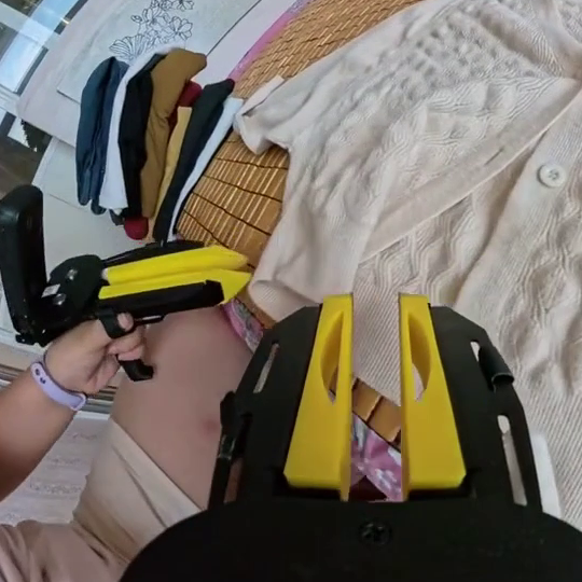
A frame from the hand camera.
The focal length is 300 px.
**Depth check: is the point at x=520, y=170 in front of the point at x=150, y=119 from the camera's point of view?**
Yes.

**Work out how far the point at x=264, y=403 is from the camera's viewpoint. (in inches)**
Approx. 3.1 inches.

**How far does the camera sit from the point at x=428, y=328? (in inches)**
Approx. 3.5 inches.

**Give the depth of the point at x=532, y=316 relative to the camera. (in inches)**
Approx. 4.5 inches.

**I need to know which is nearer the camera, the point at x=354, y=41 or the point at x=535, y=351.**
The point at x=535, y=351.

